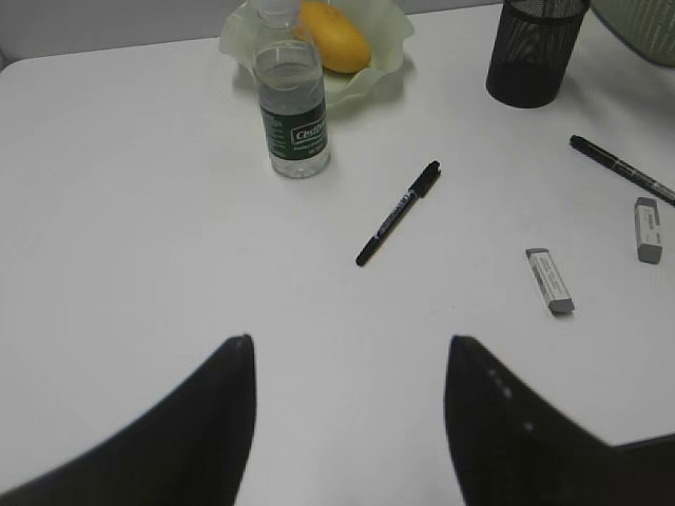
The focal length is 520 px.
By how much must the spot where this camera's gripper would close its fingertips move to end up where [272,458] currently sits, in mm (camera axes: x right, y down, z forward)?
(-45, 110, 219)

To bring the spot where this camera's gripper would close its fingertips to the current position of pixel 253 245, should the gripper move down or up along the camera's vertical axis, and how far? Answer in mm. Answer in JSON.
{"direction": "up", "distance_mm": 26}

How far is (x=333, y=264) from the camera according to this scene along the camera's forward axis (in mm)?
438

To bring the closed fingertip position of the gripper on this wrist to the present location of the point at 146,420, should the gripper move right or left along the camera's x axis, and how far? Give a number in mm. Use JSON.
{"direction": "left", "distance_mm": 33}

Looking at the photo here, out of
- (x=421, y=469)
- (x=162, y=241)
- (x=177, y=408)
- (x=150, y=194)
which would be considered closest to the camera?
(x=177, y=408)

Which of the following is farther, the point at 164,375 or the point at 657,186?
the point at 657,186

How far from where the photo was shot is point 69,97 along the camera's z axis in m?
0.604

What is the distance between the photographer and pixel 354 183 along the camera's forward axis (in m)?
0.500

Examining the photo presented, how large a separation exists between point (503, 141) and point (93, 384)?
1.410 feet

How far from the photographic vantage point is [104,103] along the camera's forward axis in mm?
595

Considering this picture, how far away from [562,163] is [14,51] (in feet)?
2.156

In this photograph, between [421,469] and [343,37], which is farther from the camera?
[343,37]

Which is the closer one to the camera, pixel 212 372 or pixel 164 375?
pixel 212 372

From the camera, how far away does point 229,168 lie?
1.704 feet

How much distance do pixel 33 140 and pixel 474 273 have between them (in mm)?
473

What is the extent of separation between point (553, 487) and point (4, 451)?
390 millimetres

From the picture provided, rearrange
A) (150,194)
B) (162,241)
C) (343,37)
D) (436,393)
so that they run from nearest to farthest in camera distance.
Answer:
1. (436,393)
2. (162,241)
3. (150,194)
4. (343,37)

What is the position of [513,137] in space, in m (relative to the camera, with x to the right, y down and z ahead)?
(0.180, -0.099, 0.536)

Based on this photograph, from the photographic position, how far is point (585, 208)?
1.545 feet

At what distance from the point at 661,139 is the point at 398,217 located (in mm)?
291

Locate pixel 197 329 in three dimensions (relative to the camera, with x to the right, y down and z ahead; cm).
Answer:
(-10.8, 7.4, 40.2)

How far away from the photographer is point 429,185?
0.491 meters

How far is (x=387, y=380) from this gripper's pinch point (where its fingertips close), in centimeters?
26.2

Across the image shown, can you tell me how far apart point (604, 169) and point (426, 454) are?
33.1cm

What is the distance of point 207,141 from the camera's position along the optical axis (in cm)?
54.7

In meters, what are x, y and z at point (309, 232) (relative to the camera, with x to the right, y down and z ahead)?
(-0.025, -0.002, 0.462)

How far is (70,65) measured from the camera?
2.123ft
